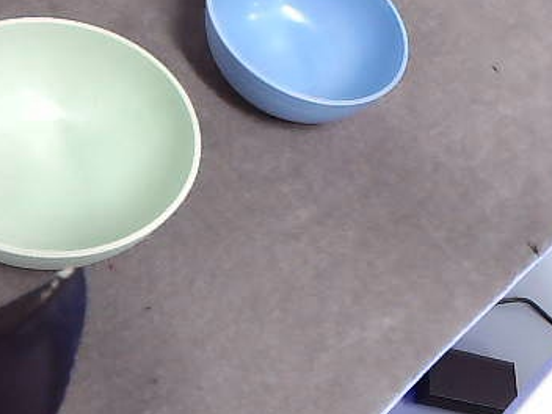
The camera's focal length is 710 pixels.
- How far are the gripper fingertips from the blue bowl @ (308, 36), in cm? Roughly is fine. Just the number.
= 40
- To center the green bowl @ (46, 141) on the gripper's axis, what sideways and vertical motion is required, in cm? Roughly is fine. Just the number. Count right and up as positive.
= (-15, -6)
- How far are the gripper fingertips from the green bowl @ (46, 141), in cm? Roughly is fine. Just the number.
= 30
